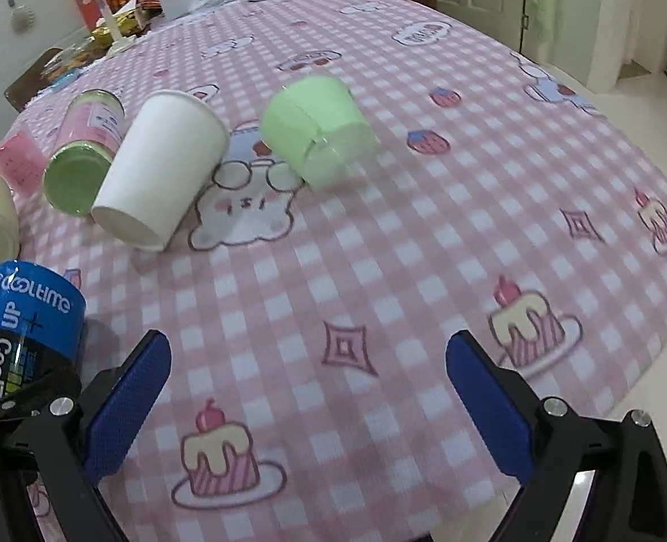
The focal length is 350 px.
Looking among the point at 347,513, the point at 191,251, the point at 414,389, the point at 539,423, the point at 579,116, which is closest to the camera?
the point at 539,423

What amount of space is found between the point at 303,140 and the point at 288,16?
43.7 centimetres

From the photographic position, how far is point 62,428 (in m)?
0.056

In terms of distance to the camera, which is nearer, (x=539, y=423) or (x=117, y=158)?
(x=539, y=423)

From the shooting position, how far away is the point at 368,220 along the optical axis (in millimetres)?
197

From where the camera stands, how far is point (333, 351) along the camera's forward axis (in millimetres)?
158

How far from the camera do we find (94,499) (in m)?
0.043

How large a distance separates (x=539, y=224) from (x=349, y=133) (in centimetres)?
12.2

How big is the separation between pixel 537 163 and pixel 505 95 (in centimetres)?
9.2

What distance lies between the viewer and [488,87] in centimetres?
26.2

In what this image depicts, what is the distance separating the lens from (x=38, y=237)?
0.784 ft

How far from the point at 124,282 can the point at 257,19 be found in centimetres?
50.9

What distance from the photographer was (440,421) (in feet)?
0.439

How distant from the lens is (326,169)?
19.7 cm

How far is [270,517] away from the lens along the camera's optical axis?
0.119m

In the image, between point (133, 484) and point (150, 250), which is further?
point (150, 250)

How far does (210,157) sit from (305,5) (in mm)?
469

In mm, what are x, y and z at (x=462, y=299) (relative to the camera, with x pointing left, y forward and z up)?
(-62, 163, -15)

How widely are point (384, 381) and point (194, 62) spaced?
46.3 centimetres

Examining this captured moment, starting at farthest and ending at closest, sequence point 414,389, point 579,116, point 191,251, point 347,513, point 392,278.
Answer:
point 579,116 > point 191,251 > point 392,278 > point 414,389 > point 347,513

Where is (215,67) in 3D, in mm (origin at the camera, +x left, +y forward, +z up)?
(145, 366, 251)

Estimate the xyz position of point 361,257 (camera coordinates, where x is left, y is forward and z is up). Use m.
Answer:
(-0.015, 0.184, 0.007)

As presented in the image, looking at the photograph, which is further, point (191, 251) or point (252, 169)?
point (252, 169)
